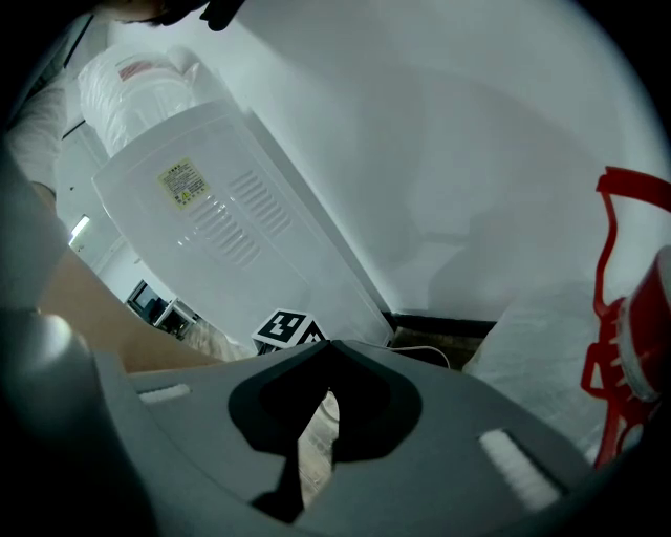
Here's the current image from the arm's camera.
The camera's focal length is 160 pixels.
The estimated depth of the point at column 435, row 144 from the camera is 14.8 centimeters.
The segment joining the point at column 431, row 207 and the point at column 446, row 300 has a length of 24.7 centimeters.
Between the point at column 446, row 300 and the point at column 431, row 207, the nearer to the camera turns out to be the point at column 431, row 207.
Of the point at column 293, row 303 and the point at column 194, row 292, the one nearer the lens is the point at column 194, row 292.
